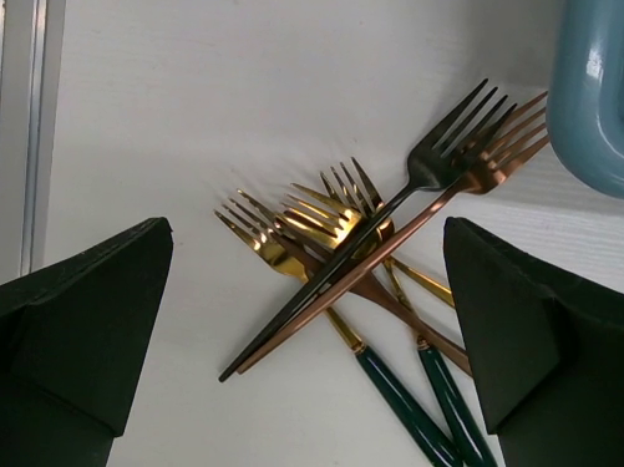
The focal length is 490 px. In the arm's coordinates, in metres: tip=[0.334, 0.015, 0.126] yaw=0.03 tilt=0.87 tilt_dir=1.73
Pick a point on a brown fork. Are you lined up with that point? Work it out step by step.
Brown fork: at (520, 140)
Spot straight below the gripper: (344, 200)
Gap right in the picture ≈ 0.088 m
Gap up in the picture ≈ 0.030 m
Picture right, in the arm's axes = (cos(yaw), sin(yaw)) = (cos(0.03), sin(0.03)) = (1.000, 0.030)
Picture up, in the arm's axes = (-sin(yaw), cos(yaw)) = (-0.030, 1.000)
Move = gap right · picture right + gap up · picture up = 0.088 · (1.000, 0.030) + 0.030 · (-0.030, 1.000) = (0.087, 0.033) m
Target = tip + move = (0.334, 0.015) + (0.087, 0.033) = (0.421, 0.048) m
Distance to move = √(0.087² + 0.033²) = 0.093 m
Lined up (within 0.02 m)? 0.093 ≥ 0.02, so no
